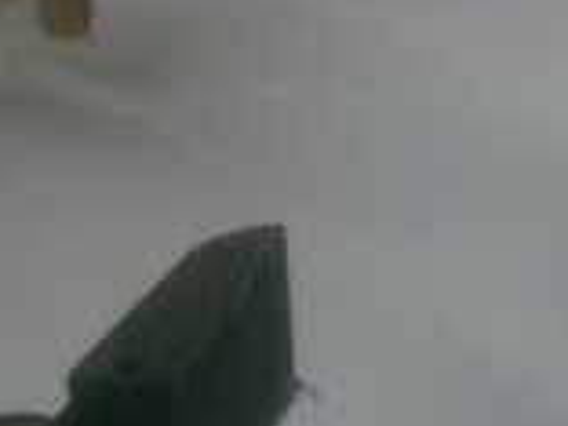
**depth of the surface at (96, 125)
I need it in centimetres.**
Somewhere near 27.7 centimetres.

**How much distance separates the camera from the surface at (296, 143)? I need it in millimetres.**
Estimated at 245 millimetres.

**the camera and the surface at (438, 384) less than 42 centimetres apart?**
yep

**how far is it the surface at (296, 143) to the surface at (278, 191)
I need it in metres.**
Looks like 0.021 metres.

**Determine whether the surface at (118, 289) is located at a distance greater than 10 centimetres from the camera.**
yep

